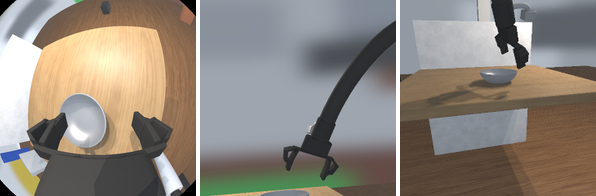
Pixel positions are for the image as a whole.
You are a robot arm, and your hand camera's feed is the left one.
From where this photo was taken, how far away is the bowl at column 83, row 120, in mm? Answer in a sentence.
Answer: Along the camera's viewing axis, the bowl at column 83, row 120 is 217 millimetres out.
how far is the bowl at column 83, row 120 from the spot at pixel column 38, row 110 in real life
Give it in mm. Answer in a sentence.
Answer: The real-world distance between the spot at pixel column 38, row 110 and the bowl at column 83, row 120 is approximately 275 millimetres.
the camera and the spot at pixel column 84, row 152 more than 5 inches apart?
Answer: Yes.
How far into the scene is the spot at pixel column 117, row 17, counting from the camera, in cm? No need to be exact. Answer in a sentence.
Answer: From where the picture was taken, the spot at pixel column 117, row 17 is about 91 centimetres away.
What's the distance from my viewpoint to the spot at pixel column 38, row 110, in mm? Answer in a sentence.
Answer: The spot at pixel column 38, row 110 sits 316 millimetres from the camera.
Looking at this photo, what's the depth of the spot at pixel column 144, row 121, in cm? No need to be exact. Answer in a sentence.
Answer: Seen from the camera, the spot at pixel column 144, row 121 lies at a depth of 8 centimetres.
